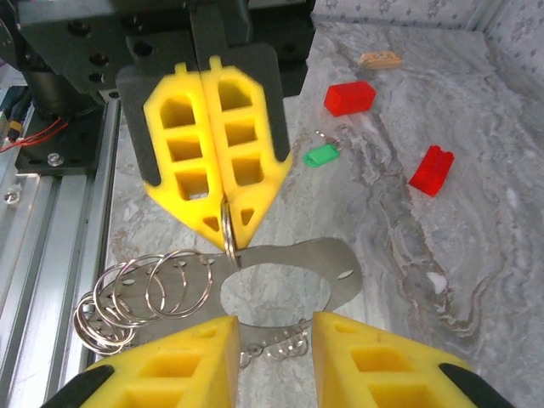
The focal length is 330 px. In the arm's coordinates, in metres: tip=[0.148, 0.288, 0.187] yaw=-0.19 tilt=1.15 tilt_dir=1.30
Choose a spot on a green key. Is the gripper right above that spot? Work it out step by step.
Green key: at (321, 155)
Going straight down, the gripper lands: below the picture
Offset right in the picture ≈ 0.084 m
Offset up in the picture ≈ 0.258 m
Picture right, in the arm's axes = (cos(yaw), sin(yaw)) = (cos(-0.19), sin(-0.19)) = (0.982, -0.189)
Picture up, in the arm's axes = (-sin(yaw), cos(yaw)) = (0.189, 0.982)
Move = offset right × picture right + offset up × picture up = 0.084 × (0.982, -0.189) + 0.258 × (0.189, 0.982) = (0.131, 0.237) m
New position = tip + move = (0.148, 0.288) + (0.131, 0.237) = (0.279, 0.525) m
Length of the move = √(0.131² + 0.237²) = 0.271 m
Lined up (within 0.02 m)? 0.271 ≥ 0.02, so no
